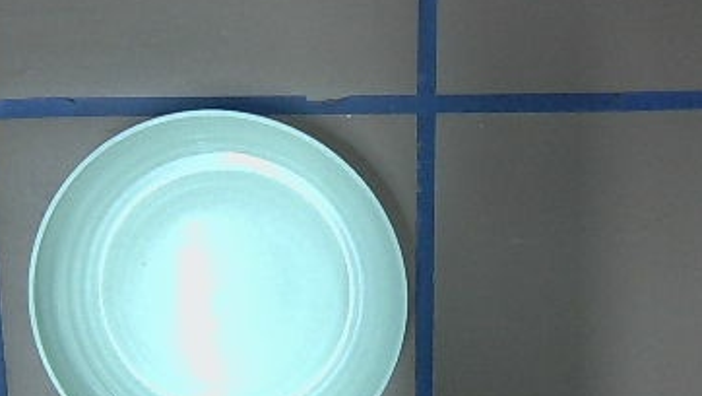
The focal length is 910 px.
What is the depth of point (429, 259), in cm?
49.7
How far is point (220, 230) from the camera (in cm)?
48.8
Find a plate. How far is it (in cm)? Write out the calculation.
Location: (222, 292)
Endpoints: (30, 296), (406, 296)
Size in pixels = 406 − 30 = 376 px
True size ≈ 19.8 cm
Distance from the camera = focal length × true size ÷ size in pixels = 910 × 19.8 ÷ 376 = 47.9 cm
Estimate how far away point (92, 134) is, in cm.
48.5
